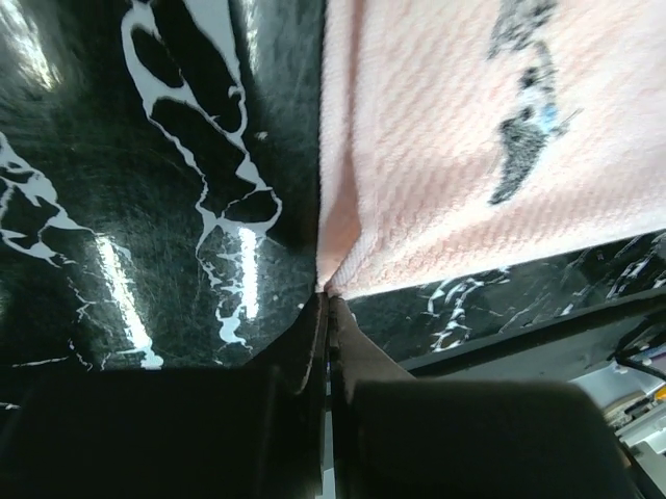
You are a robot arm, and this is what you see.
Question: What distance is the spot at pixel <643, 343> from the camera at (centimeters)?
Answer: 41.3

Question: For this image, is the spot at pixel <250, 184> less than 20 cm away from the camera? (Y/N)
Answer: Y

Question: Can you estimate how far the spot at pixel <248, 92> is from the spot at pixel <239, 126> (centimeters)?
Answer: 0.9

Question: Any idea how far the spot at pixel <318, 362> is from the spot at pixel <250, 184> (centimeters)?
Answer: 5.9

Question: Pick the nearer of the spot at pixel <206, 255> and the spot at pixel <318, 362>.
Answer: spot at pixel <318, 362>

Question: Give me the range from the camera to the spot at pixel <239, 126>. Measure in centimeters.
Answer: 10.6

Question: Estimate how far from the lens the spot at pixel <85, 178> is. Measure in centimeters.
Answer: 10.1

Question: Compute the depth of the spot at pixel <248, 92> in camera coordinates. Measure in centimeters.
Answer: 10.0

